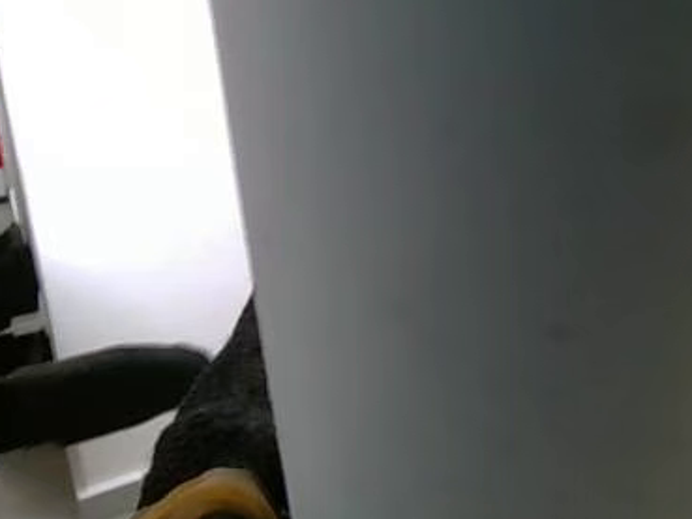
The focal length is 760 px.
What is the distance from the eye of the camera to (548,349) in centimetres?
5.2

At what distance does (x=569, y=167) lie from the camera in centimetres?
4.7

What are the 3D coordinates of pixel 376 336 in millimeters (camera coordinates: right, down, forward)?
(2, 6, 56)

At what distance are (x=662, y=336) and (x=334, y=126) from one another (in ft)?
0.088

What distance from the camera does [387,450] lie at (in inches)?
2.39

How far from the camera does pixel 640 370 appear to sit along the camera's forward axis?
5.2cm

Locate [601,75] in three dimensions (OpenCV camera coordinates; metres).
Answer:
(0.016, -0.011, 0.044)

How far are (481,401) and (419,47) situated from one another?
0.084ft

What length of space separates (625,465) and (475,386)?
0.51 inches

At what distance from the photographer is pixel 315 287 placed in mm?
59

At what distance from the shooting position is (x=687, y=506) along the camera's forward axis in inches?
2.26

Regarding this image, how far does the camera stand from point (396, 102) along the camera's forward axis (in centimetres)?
4.9

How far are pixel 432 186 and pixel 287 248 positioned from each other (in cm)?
1.5

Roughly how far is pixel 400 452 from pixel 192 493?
0.020 meters

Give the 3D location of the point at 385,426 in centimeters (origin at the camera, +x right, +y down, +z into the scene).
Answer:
(0.3, 1.3, 6.0)

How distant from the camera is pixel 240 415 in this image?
0.244ft

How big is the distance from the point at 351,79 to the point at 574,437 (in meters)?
0.030

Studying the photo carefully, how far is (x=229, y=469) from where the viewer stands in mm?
70
